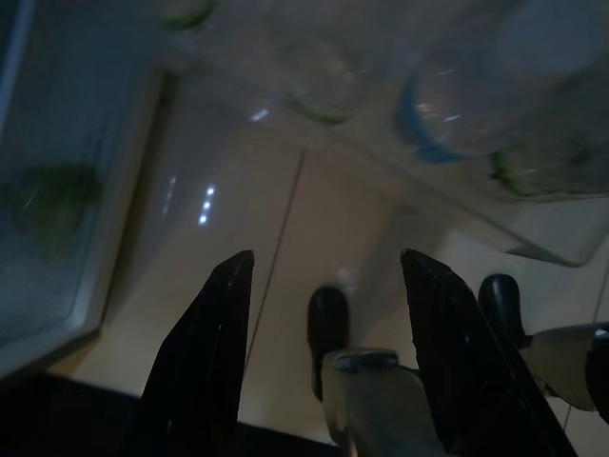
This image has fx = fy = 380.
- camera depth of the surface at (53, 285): 21.1 inches.
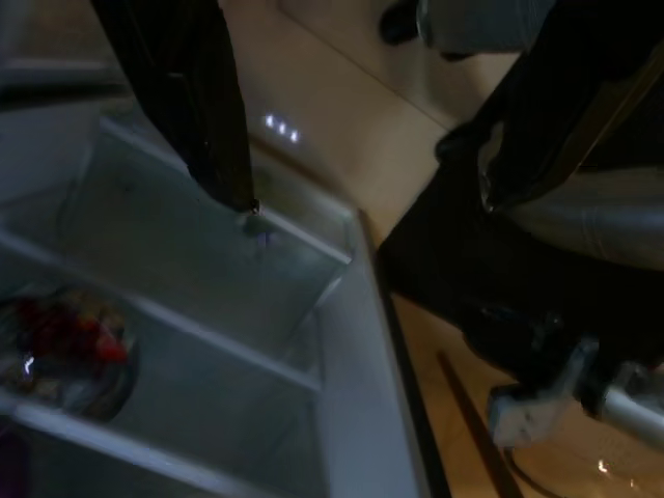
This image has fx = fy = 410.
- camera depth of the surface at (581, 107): 2.9 inches.
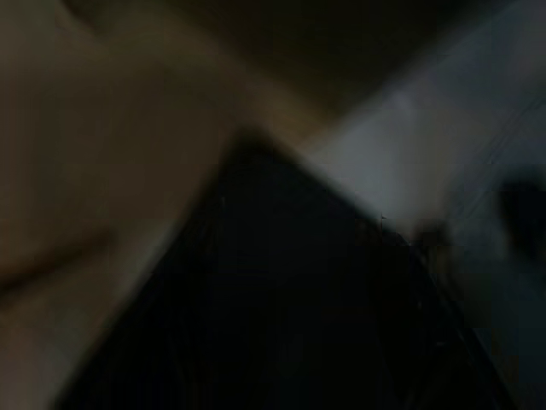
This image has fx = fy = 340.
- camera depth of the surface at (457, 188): 23.8 inches.
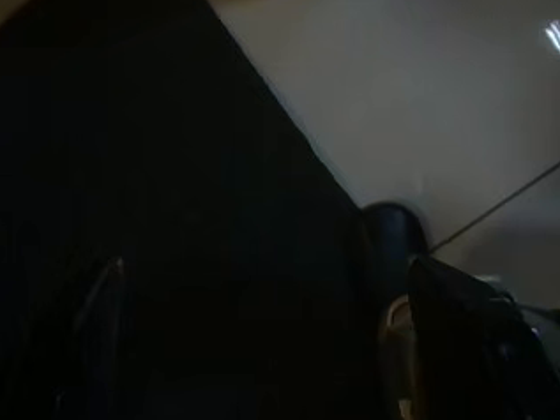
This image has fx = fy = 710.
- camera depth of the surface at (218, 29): 24.0 inches.
